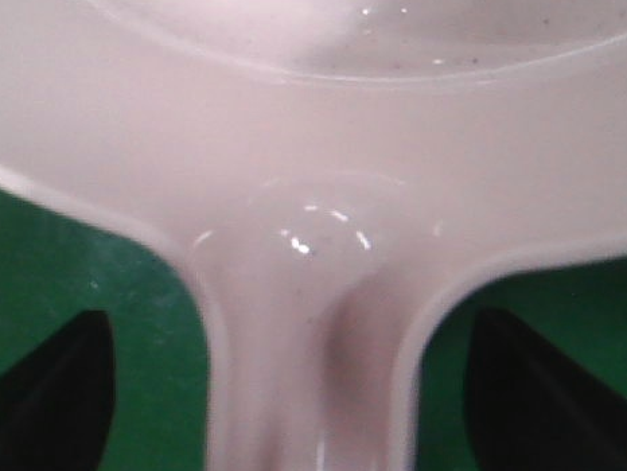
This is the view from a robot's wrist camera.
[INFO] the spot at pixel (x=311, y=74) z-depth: 14 cm
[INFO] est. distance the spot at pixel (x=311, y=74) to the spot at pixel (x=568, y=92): 5 cm
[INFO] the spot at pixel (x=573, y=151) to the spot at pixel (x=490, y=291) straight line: 5 cm
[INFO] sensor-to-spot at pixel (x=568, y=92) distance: 12 cm
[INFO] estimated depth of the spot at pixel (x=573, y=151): 11 cm
